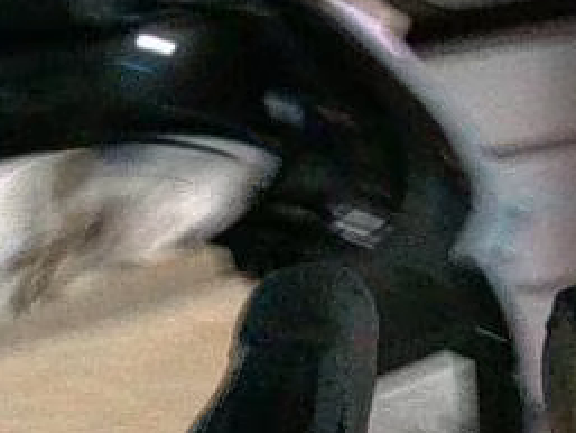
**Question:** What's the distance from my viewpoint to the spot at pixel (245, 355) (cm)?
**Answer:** 8.0

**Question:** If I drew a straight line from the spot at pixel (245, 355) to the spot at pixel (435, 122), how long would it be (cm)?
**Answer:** 32.6

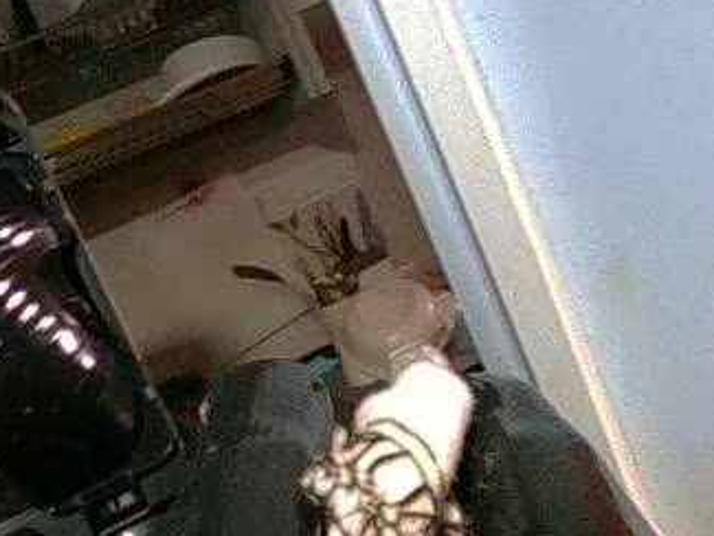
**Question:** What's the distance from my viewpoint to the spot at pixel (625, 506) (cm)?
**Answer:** 6.8

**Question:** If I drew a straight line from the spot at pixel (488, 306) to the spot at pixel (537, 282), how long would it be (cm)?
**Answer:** 3.3

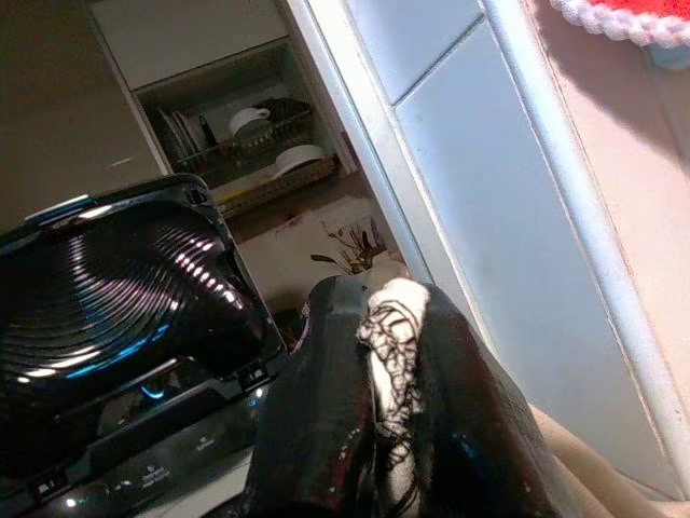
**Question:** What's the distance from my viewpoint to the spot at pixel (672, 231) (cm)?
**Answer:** 19.4

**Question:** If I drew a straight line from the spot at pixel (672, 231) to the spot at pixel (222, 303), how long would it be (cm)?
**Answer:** 61.5

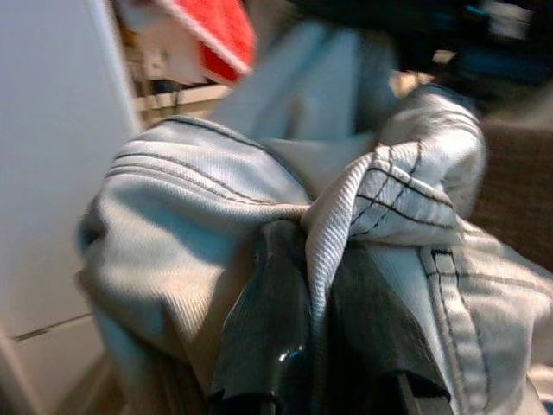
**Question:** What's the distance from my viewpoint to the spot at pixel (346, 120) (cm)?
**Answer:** 14.2

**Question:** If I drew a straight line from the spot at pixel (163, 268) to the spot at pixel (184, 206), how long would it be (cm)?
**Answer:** 1.8

